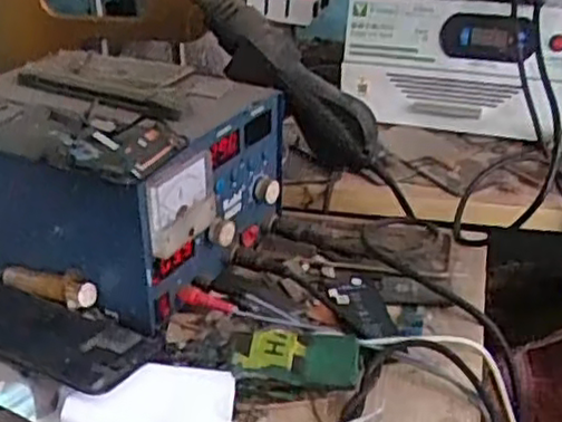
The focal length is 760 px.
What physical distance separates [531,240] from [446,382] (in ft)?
0.91

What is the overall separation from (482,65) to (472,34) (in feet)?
0.11

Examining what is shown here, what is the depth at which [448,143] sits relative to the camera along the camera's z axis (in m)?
0.83

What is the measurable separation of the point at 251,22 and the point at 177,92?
666 millimetres

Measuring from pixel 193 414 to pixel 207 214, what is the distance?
0.15 meters

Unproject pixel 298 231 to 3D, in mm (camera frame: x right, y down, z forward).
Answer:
(14, 17, 639)

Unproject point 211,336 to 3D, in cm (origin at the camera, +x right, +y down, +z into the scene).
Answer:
(-5.1, 9.1, 54.8)

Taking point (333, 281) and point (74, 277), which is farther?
point (333, 281)

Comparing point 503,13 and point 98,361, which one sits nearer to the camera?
point 98,361

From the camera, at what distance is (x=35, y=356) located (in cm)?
46.7

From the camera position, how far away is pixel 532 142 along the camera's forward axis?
2.756 ft

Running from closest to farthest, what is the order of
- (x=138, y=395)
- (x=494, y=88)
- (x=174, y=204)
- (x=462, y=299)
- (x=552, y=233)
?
(x=138, y=395) < (x=174, y=204) < (x=462, y=299) < (x=552, y=233) < (x=494, y=88)

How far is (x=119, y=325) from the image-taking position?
51.9 cm

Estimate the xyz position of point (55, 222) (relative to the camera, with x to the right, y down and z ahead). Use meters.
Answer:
(-0.161, 0.008, 0.534)

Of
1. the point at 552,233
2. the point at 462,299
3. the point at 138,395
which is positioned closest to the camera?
the point at 138,395

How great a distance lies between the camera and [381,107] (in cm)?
86.1

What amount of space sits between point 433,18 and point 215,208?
0.38m

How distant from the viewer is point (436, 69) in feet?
2.75

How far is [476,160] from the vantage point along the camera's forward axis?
31.98 inches

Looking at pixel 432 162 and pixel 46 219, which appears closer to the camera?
pixel 46 219

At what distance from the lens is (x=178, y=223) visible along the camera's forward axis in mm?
516

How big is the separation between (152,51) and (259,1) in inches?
14.43

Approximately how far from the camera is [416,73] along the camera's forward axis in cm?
84.6
